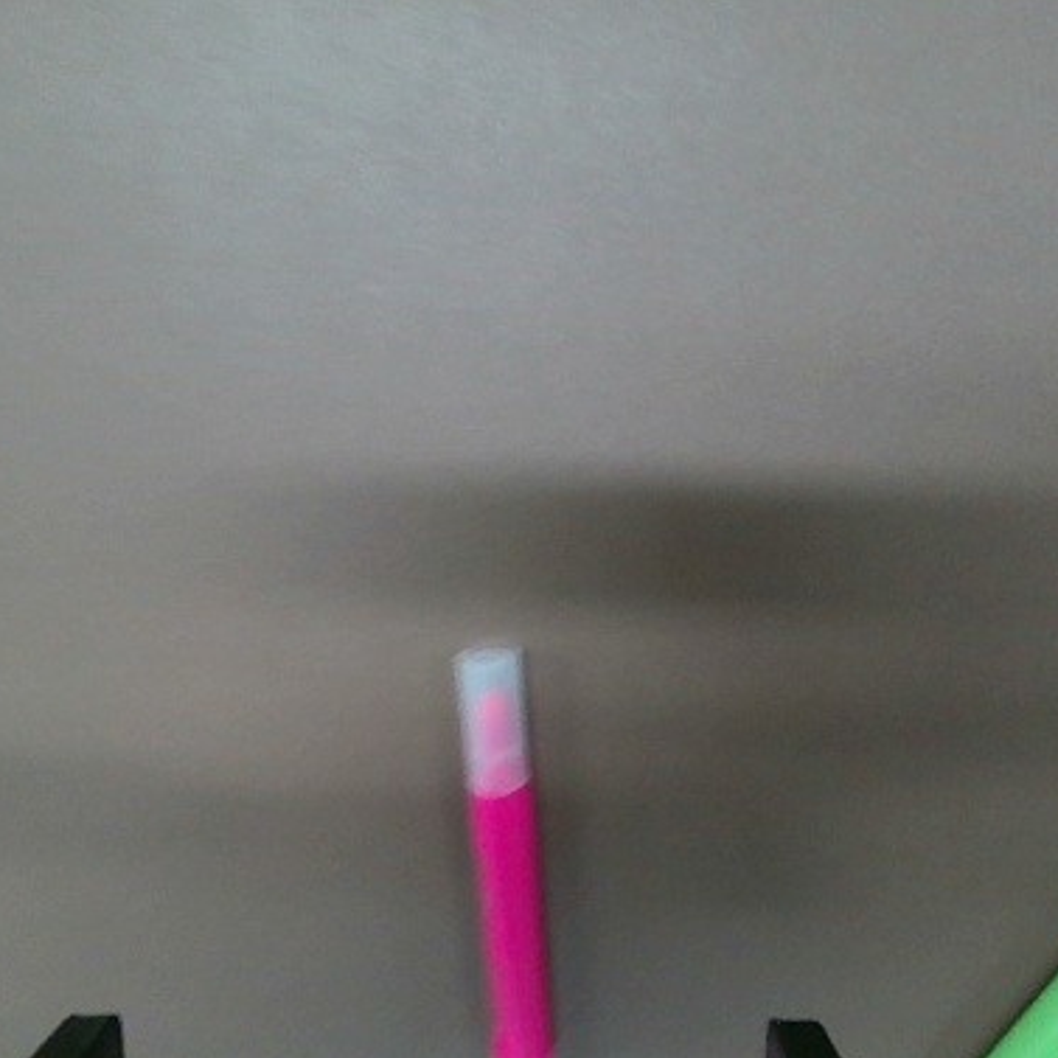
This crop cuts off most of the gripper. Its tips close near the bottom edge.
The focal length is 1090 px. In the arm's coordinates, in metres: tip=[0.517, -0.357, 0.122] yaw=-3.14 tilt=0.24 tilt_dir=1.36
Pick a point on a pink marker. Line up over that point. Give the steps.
Pink marker: at (492, 691)
Where the gripper would land: (500, 722)
Offset right in the picture ≈ -0.002 m
Offset up in the picture ≈ 0.009 m
Picture right, in the arm's axes = (cos(yaw), sin(yaw)) = (cos(-3.14), sin(-3.14)) = (-1.000, -0.002)
Picture up, in the arm's axes = (-sin(yaw), cos(yaw)) = (0.002, -1.000)
Move = offset right × picture right + offset up × picture up = -0.002 × (-1.000, -0.002) + 0.009 × (0.002, -1.000) = (0.002, -0.009) m
Goal = tip + move = (0.517, -0.357) + (0.002, -0.009) = (0.519, -0.366) m
Length of the move = √(0.002² + (-0.009)²) = 0.009 m
Lined up to begin with (within 0.02 m)? 0.009 < 0.02, so yes
